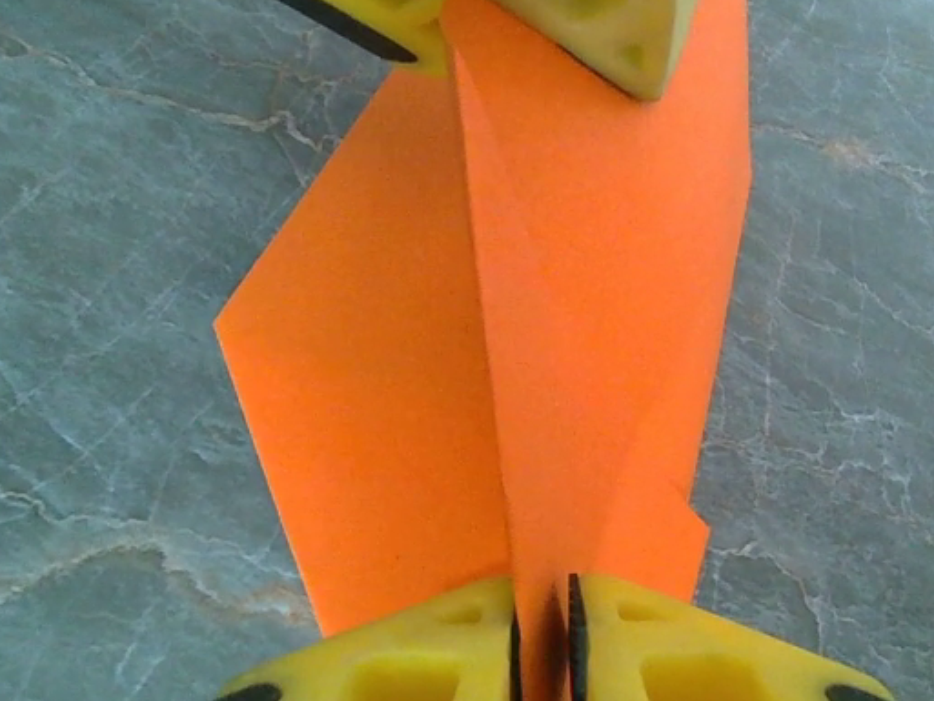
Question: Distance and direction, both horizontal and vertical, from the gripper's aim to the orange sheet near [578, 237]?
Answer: Right by 0.4 cm and up by 4.0 cm.

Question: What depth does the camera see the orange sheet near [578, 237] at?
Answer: 10.6 cm.

